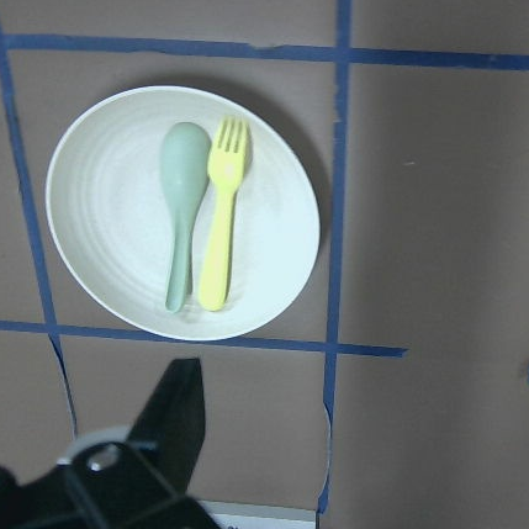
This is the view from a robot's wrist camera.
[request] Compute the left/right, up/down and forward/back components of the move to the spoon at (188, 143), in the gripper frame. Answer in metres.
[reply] You'd move 0.120 metres to the left, 0.047 metres up and 0.262 metres forward.
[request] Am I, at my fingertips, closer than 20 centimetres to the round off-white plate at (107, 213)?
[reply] no
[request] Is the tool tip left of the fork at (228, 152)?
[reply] no
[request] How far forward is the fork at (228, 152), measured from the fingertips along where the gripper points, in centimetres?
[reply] 25.6 centimetres ahead.
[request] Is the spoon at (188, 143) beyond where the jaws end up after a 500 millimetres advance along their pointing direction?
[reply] no
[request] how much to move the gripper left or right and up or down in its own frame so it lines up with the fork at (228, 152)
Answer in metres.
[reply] The sideways and vertical offset from the gripper's axis to the fork at (228, 152) is 0.090 metres to the left and 0.042 metres up.
